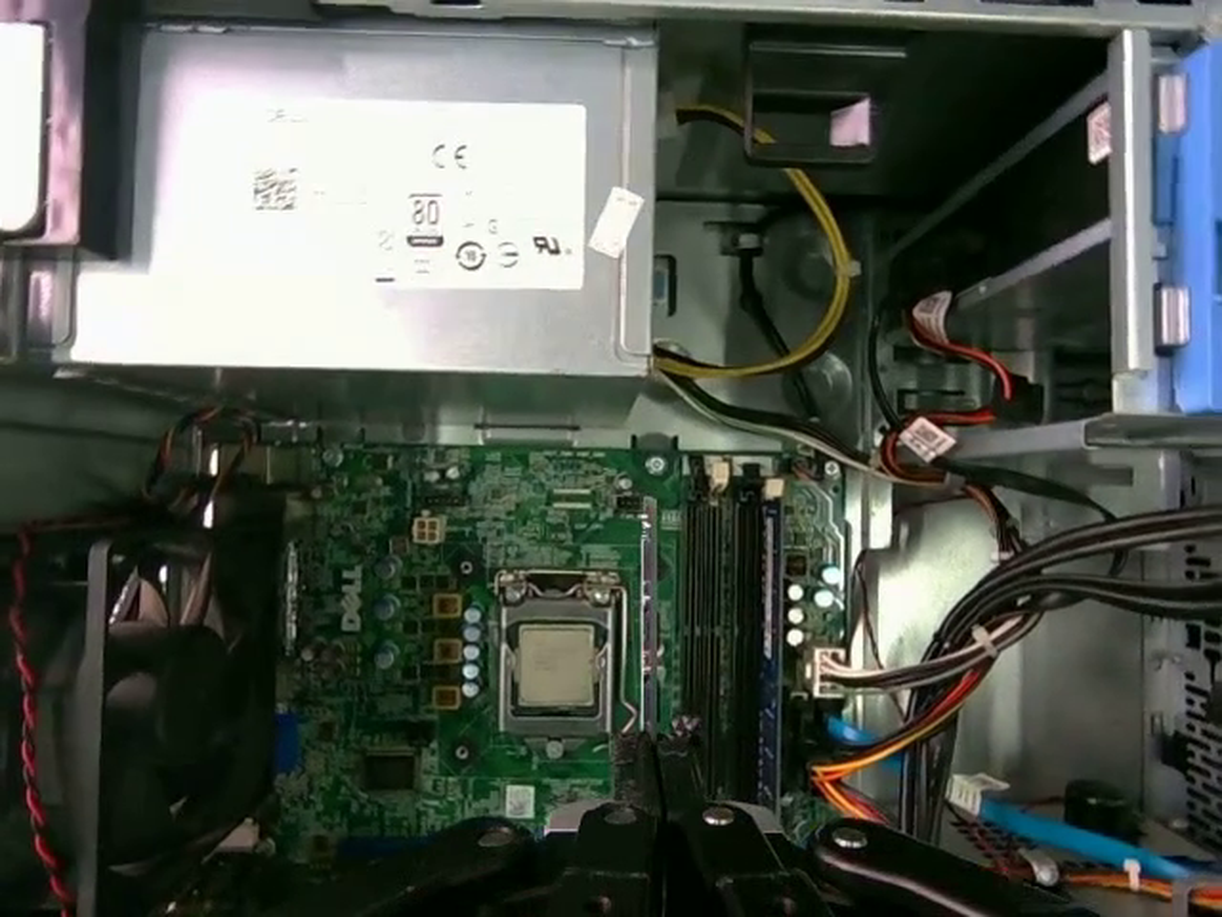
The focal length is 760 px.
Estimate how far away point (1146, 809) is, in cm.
33.3
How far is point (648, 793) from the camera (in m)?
0.123
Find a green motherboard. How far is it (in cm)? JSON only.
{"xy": [489, 616], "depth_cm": 30.9}
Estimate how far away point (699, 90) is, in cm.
22.3
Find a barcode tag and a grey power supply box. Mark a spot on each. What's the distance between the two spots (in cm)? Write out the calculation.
Barcode tag: at (608, 239), depth ≈ 17.1 cm
Grey power supply box: at (401, 214), depth ≈ 17.0 cm
Offset in the image plane ≈ 4.7 cm
Depth offset = 17.1 - 17.0 = 0.1 cm
Straight-line distance = √(offset in the image plane² + depth offset²) = √(4.7² + 0.1²) = 4.7 cm
